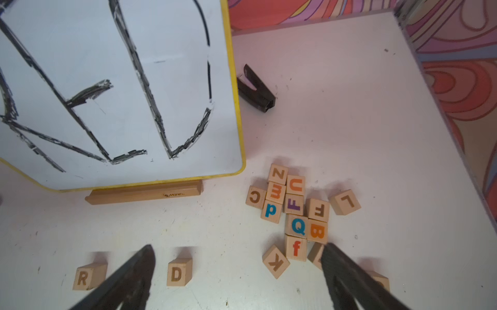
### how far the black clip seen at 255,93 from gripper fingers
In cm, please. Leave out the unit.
31.7

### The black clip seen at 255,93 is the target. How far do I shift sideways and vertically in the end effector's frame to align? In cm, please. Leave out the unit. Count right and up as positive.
2.7, 3.2

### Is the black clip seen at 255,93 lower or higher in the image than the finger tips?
higher

